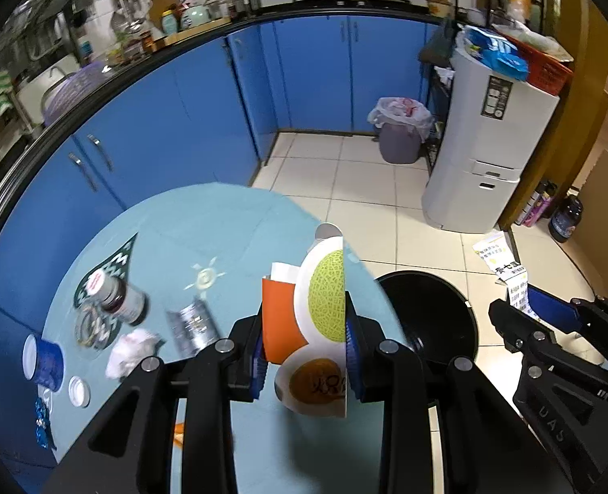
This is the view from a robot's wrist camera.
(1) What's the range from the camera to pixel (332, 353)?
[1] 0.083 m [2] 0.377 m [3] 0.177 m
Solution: 1
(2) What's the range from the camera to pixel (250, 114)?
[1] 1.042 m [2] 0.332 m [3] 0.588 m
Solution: 1
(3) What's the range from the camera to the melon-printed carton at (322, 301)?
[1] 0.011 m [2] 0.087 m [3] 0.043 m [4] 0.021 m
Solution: 2
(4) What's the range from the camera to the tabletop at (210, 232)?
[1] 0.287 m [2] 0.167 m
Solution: 1
